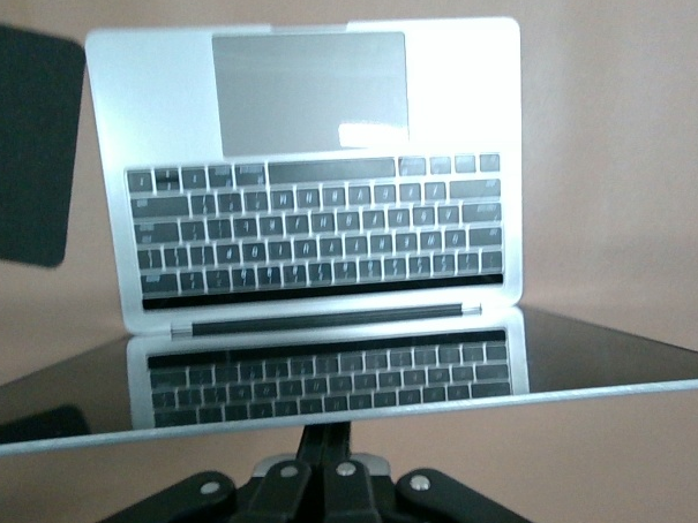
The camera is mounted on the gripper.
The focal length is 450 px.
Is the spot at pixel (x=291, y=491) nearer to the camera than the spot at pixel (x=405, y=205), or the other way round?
spot at pixel (x=291, y=491)
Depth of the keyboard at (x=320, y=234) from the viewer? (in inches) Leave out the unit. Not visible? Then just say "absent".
13.0
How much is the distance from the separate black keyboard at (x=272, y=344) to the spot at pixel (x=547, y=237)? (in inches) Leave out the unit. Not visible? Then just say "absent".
absent
